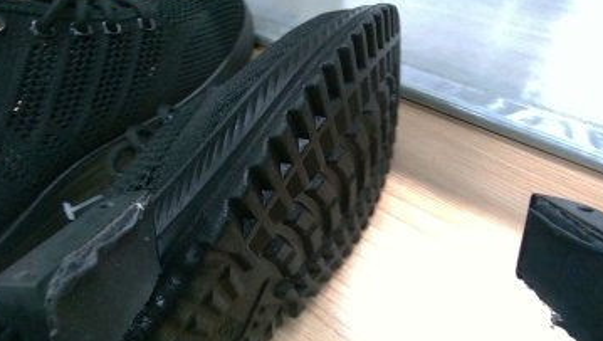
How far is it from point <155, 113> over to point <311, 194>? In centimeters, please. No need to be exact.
13

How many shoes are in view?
There are two shoes in view.

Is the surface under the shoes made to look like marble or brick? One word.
Wood

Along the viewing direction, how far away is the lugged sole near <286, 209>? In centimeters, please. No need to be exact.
13

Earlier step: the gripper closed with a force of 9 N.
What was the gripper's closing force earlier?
9 N

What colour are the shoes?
Black

